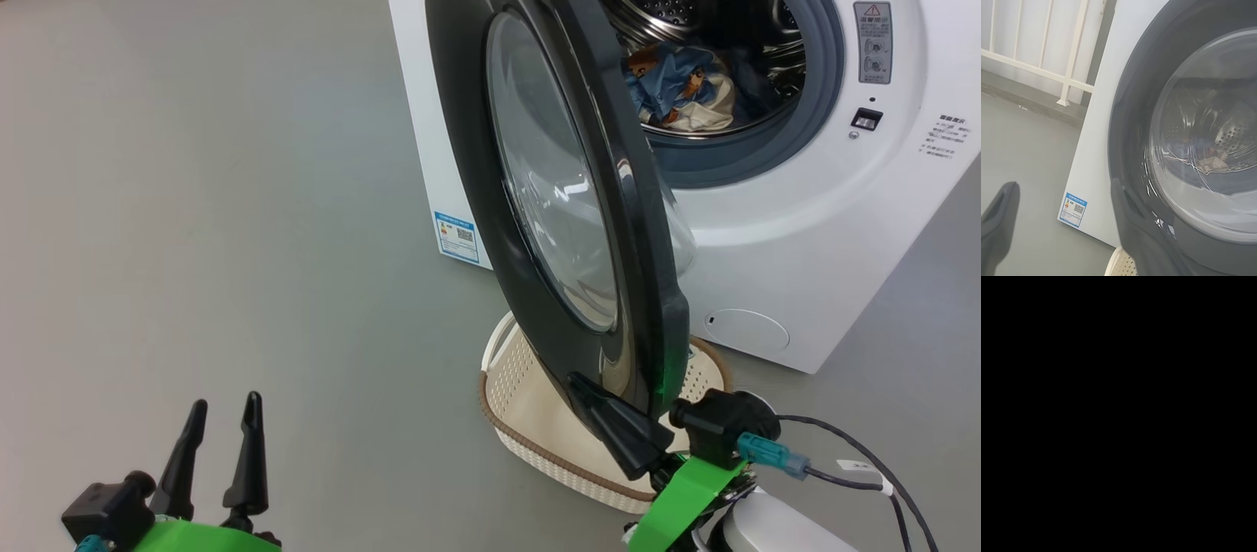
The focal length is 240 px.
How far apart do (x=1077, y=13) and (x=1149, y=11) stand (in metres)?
0.79

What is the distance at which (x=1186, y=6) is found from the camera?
1.395 ft

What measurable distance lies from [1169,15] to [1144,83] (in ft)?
0.40

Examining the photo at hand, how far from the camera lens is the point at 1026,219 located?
2.147 ft

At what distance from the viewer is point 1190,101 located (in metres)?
0.52

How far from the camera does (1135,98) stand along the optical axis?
1.612 feet

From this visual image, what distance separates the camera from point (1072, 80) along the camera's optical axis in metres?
1.23

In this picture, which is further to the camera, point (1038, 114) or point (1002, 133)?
point (1038, 114)

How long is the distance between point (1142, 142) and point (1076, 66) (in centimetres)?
84.2

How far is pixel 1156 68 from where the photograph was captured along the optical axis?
47.1cm

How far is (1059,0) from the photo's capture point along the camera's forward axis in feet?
3.62

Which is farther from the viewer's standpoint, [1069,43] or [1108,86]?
[1069,43]

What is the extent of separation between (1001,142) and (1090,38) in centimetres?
66.4

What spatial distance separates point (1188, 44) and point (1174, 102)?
0.11m

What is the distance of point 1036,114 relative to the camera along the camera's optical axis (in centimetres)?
129.5

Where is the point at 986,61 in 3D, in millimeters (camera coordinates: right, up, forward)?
(-811, 480, 1330)

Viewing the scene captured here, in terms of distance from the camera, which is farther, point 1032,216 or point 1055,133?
point 1055,133

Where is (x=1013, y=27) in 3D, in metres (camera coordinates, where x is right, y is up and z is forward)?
(-0.553, 0.593, 1.174)

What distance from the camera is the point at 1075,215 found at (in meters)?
0.68

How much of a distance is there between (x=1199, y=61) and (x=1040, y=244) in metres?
0.57

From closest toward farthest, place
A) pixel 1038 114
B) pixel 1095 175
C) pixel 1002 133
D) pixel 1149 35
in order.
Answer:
pixel 1149 35, pixel 1095 175, pixel 1002 133, pixel 1038 114

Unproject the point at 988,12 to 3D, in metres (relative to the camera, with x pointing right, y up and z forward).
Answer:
(-0.697, 0.684, 1.165)

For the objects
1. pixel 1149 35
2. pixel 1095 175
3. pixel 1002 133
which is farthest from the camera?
pixel 1002 133
